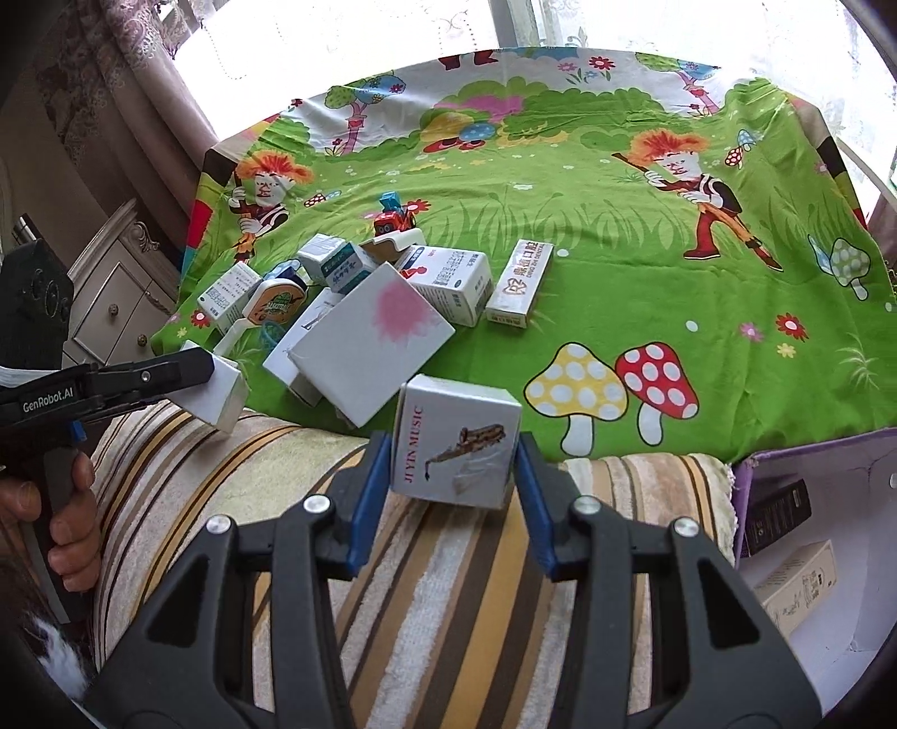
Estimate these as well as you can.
Quick check: the pink stain @ (x=403, y=314) wider than 2cm?
a. No
b. Yes
b
Work out how far the green cartoon cloth is from the camera's viewpoint.
a. 12.1cm
b. 20.7cm
c. 35.4cm
b
